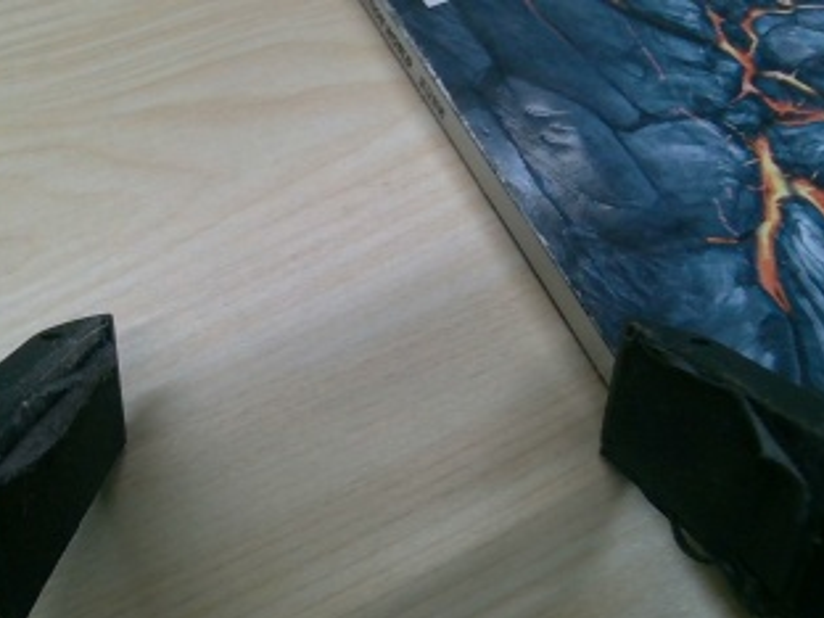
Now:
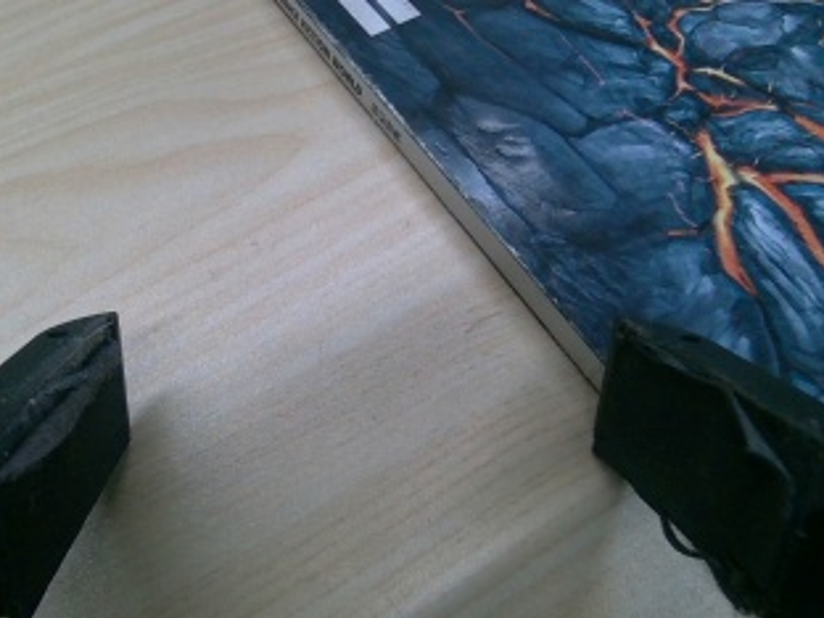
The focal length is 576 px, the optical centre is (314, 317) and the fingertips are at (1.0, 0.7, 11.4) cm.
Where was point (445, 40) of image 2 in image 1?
[503, 17]
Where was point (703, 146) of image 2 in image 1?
[760, 153]
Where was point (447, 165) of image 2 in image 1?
[488, 146]
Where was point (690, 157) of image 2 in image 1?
[743, 163]
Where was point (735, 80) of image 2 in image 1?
[806, 88]
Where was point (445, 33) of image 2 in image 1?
[504, 9]
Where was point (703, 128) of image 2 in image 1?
[763, 134]
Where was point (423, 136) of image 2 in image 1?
[468, 114]
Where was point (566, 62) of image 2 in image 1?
[627, 52]
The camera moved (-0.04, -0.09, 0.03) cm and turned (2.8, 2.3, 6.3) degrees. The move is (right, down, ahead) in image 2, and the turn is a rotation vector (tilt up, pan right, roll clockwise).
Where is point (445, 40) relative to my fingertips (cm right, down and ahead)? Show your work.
Same point in image 1: (503, 17)
Lens distortion: small
Without the rotation = (503, 17) rotated by (-2.8, -2.3, -6.3) degrees = (442, 38)
Disparity in x = 442 − 445 = -3 px, too small to triangulate
Depth ≈ 14.1 cm
Right of the camera = (x − centre x) × depth / focal length = (445 − 314) × 14.1 / 576 = 3.2 cm
Down from the camera = (y − centre y) × depth / focal length = (40 − 317) × 14.1 / 576 = -6.8 cm
Offset = (right, down, depth) − fingertips = (3.2, -6.8, 14.1) − (1.0, 0.7, 11.4) = (2.2, -7.5, 2.7) cm
Would closing now pinch that exact spot? no
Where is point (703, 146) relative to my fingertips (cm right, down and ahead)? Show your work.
Same point in image 1: (760, 153)
Lens distortion: small
Without the rotation = (760, 153) rotated by (-2.8, -2.3, -6.3) degrees = (700, 143)
Disparity in x = 700 − 703 = -3 px, too small to triangulate
Depth ≈ 12.3 cm
Right of the camera = (x − centre x) × depth / focal length = (703 − 314) × 12.3 / 576 = 8.3 cm
Down from the camera = (y − centre y) × depth / focal length = (146 − 317) × 12.3 / 576 = -3.7 cm
Offset = (right, down, depth) − fingertips = (8.3, -3.7, 12.3) − (1.0, 0.7, 11.4) = (7.3, -4.4, 0.9) cm
Would closing now pinch that exact spot? no
